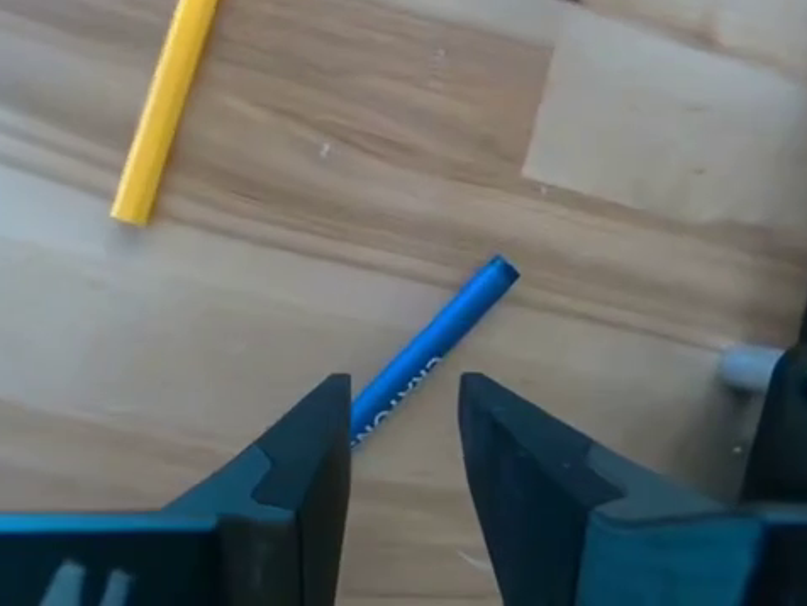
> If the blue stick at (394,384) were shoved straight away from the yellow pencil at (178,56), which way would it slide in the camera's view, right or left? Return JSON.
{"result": "right"}
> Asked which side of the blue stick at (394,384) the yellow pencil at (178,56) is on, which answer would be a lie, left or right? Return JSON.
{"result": "right"}
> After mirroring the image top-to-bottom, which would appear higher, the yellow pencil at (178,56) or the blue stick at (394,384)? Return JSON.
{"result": "the blue stick"}
